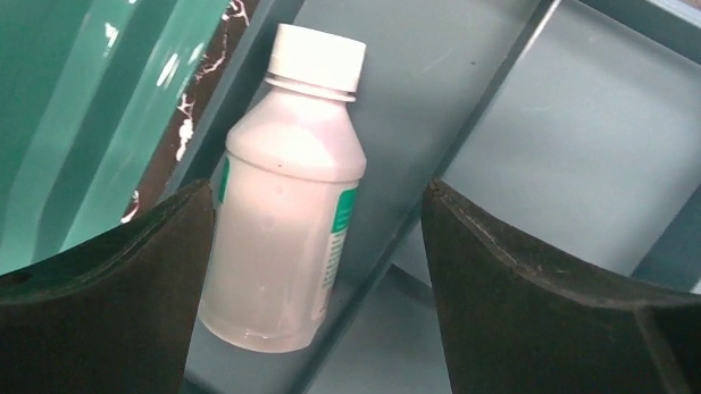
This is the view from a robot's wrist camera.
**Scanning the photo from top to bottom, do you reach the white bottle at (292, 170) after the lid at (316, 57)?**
yes

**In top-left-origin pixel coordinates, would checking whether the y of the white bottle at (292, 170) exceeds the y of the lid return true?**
yes

